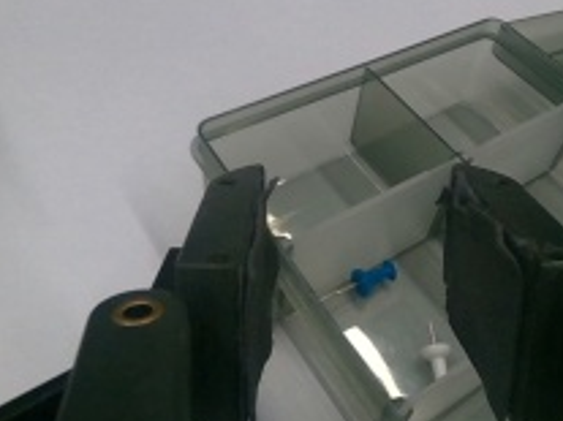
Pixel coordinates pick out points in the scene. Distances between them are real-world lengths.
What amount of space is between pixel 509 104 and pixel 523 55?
0.89 inches

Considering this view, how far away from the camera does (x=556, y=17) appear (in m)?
0.253

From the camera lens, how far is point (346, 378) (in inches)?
5.56

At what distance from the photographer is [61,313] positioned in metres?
0.184

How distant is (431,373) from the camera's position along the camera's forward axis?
0.579ft

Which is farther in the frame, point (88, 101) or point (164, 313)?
point (88, 101)

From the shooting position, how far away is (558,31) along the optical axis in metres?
0.261

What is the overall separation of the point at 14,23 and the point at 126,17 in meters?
0.049

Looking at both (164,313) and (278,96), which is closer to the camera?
(164,313)

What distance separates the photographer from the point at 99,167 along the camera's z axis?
22.0 centimetres

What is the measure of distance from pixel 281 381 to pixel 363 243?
0.153 feet

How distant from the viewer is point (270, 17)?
282 mm

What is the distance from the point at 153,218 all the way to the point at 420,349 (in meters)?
0.098

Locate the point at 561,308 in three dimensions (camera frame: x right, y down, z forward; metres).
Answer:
(0.033, 0.012, 0.069)

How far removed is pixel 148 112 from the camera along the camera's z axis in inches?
9.37

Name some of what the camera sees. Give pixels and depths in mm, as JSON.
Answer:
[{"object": "blue pushpin", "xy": [373, 281], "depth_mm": 188}, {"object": "white pushpin", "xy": [433, 357], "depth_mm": 178}]

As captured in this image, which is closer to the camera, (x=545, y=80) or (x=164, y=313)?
(x=164, y=313)

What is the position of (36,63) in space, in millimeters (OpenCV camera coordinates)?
(-104, -63, 252)
